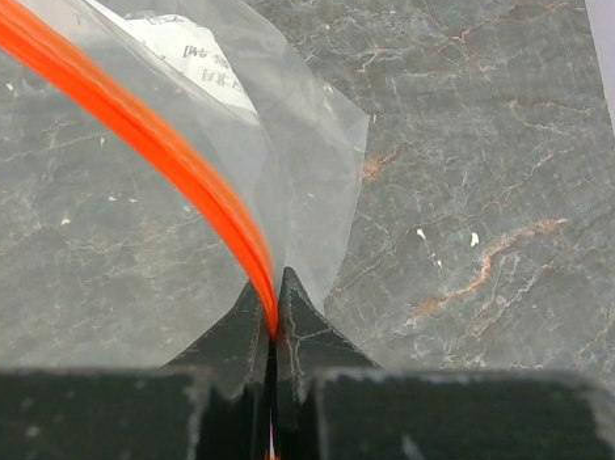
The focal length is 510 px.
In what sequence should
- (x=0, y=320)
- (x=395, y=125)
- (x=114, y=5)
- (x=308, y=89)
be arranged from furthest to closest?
1. (x=395, y=125)
2. (x=308, y=89)
3. (x=114, y=5)
4. (x=0, y=320)

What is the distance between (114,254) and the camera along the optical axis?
264mm

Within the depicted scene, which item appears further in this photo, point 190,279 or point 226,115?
point 226,115

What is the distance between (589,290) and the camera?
41.9cm

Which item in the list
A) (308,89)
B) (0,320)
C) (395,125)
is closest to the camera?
(0,320)

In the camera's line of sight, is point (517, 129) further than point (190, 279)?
Yes

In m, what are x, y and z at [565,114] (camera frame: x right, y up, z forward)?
(0.223, 0.100, 0.450)

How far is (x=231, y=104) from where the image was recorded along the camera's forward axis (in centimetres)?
30.7

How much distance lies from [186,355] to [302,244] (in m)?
0.23

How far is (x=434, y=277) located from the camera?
1.161ft

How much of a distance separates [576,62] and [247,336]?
0.49m

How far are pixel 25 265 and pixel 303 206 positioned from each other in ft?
0.52

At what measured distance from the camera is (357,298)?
32.4cm

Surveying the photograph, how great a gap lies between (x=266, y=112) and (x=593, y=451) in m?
0.30

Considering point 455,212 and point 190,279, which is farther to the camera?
point 455,212

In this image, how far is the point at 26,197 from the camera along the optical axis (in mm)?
250

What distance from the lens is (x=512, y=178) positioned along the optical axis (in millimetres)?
405

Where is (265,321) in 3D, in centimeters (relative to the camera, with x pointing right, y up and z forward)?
(-0.9, -1.8, 10.3)

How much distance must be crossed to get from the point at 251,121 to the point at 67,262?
13.3cm

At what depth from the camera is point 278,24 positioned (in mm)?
337

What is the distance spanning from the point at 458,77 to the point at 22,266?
0.33 meters

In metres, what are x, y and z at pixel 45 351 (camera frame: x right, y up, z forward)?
(-0.127, -0.059, 0.242)

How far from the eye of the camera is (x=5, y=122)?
9.92 inches
